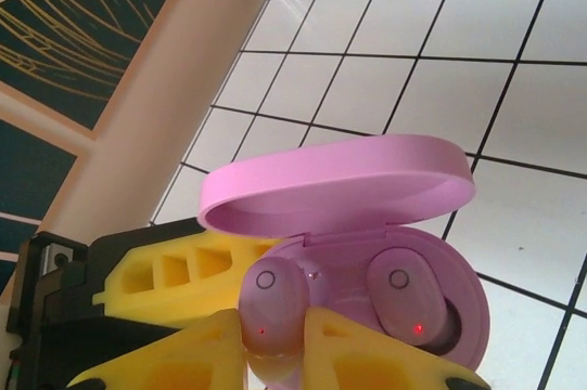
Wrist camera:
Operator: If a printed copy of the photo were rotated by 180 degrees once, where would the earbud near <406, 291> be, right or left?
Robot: Left
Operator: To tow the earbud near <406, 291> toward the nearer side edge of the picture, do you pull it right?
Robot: Yes
